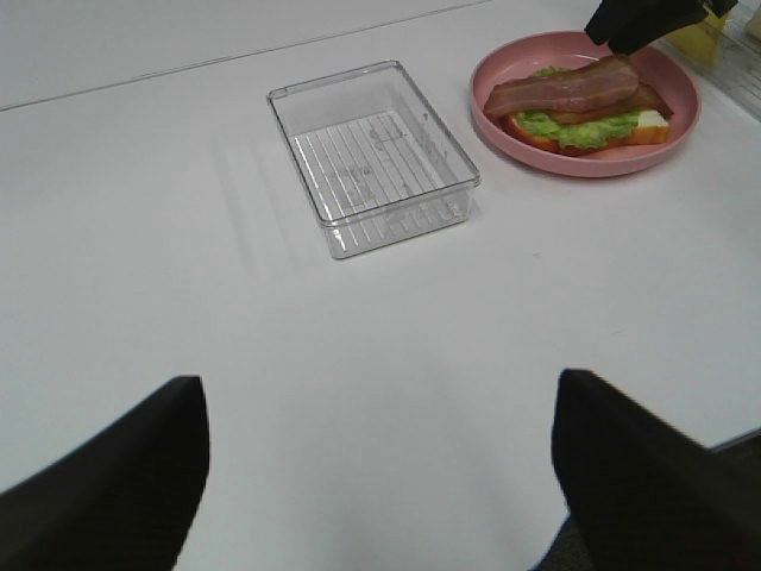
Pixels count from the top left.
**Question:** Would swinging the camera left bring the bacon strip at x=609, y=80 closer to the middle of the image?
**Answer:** no

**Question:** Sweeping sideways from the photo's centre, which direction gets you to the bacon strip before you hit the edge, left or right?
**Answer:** right

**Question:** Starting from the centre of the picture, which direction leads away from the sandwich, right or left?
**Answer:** left

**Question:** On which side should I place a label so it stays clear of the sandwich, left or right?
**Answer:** left

